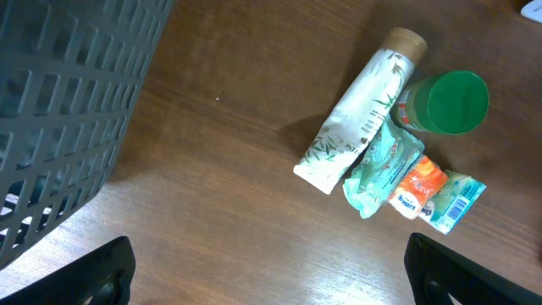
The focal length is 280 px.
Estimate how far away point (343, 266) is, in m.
0.40
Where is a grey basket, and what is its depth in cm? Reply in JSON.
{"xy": [78, 43], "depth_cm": 17.1}
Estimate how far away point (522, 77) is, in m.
0.36
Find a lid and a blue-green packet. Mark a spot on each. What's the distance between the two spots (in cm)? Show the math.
Lid: at (458, 98), depth ≈ 28.0 cm
Blue-green packet: at (395, 148), depth ≈ 33.1 cm
Gap in the image plane ≈ 6.6 cm
Depth gap = 33.1 - 28.0 = 5.1 cm
Total distance = sqrt(gap in the image plane^2 + depth gap^2) = sqrt(6.6^2 + 5.1^2) = 8.3 cm
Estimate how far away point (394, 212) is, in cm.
38.6
